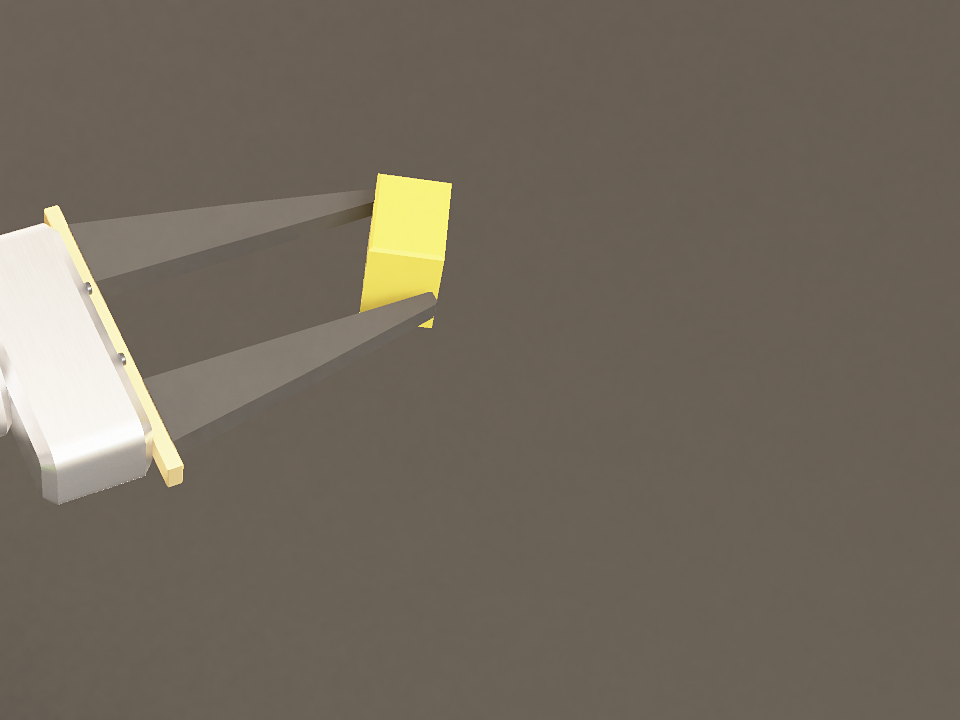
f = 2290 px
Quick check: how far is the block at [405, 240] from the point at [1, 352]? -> 0.15m
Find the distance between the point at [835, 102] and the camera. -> 2.66m
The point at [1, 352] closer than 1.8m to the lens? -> yes
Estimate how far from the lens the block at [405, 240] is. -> 0.86m
